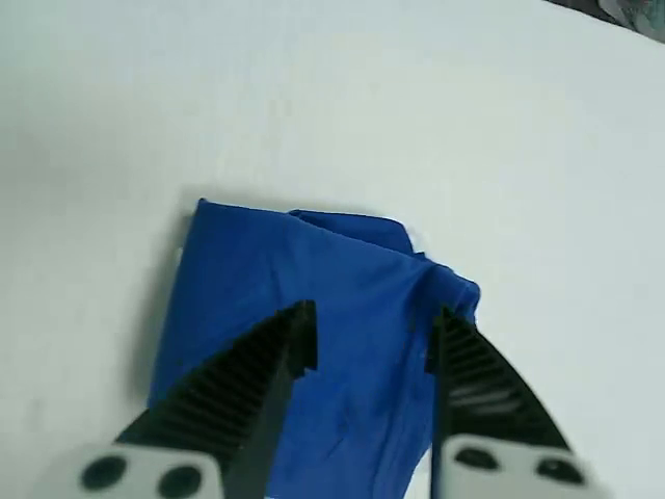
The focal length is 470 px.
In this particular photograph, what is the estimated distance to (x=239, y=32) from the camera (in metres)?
0.28

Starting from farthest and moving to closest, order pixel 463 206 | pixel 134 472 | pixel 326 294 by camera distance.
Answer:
pixel 463 206 > pixel 326 294 > pixel 134 472

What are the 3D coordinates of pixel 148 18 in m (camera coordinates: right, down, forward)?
(-0.112, -0.133, 0.269)

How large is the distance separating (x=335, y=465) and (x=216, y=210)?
0.466ft

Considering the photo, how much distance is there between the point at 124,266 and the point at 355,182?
0.464 feet

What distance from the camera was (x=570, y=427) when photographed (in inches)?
12.42

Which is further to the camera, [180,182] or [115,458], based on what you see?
[180,182]

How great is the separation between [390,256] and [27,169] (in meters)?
0.20

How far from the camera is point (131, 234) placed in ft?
0.84

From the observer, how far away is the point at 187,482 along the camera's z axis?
0.07 metres

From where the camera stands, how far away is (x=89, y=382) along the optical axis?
0.806ft

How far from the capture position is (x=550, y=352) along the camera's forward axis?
316 millimetres

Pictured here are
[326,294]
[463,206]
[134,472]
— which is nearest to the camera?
[134,472]

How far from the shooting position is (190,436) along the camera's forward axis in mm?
84

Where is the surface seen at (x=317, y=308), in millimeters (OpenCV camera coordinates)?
(-13, 29, 232)

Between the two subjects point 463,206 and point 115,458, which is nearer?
point 115,458

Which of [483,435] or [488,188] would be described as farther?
[488,188]

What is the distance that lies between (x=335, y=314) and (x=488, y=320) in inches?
4.84

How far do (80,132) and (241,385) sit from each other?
8.58 inches

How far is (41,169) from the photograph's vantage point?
0.812 feet

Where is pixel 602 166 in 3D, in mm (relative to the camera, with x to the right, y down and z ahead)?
(188, -60, 342)

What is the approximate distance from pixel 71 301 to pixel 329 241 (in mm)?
139

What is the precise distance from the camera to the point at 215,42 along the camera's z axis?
278mm
